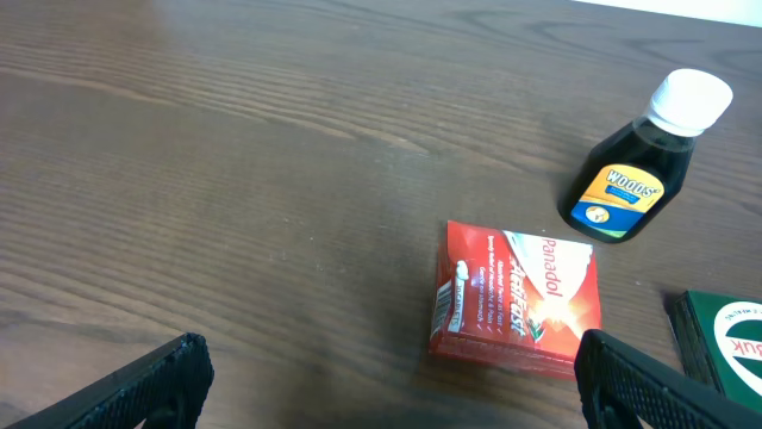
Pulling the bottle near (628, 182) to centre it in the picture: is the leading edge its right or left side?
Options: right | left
left
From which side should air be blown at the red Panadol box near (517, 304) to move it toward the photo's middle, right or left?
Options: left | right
right
